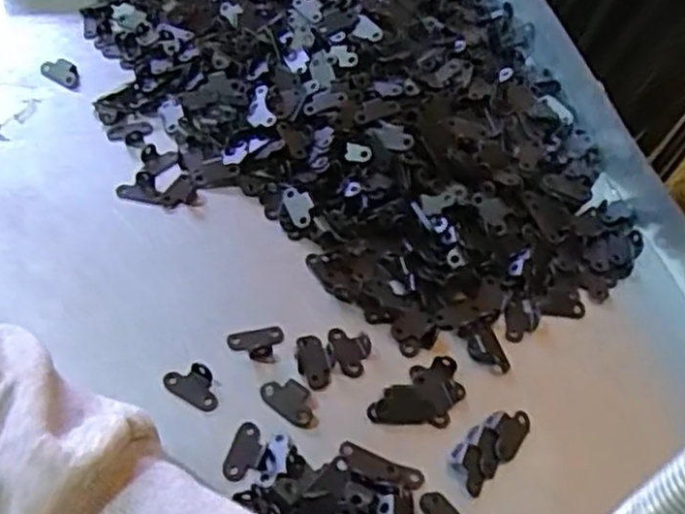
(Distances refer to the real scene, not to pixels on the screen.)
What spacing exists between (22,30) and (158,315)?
0.277m

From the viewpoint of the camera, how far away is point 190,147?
46.0 centimetres

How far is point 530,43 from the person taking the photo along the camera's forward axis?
57.0cm

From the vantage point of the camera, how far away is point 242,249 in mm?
414

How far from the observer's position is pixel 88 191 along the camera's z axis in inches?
16.74

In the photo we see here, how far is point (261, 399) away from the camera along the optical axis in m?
0.357

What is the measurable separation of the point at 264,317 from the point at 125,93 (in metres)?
0.195

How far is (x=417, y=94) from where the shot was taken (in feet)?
1.574

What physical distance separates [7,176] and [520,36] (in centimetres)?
38.0

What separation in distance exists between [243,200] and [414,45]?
6.60 inches

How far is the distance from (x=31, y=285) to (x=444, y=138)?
257mm

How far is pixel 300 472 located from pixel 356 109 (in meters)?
0.232

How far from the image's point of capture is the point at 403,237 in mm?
428

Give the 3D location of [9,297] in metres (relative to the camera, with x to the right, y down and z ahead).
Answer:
(-0.178, 0.021, 0.376)

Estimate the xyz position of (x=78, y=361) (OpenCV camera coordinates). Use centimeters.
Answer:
(-12.8, 5.1, 34.6)

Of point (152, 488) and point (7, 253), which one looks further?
point (7, 253)

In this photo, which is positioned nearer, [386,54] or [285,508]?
[285,508]

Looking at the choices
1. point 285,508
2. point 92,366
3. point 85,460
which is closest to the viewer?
point 85,460

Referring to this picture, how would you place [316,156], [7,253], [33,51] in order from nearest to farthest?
[7,253], [316,156], [33,51]

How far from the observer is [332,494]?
32.1cm

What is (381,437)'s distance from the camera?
1.162ft

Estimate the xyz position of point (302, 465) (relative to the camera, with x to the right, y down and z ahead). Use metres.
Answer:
(-0.018, 0.095, 0.334)

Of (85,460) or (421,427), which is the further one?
(421,427)
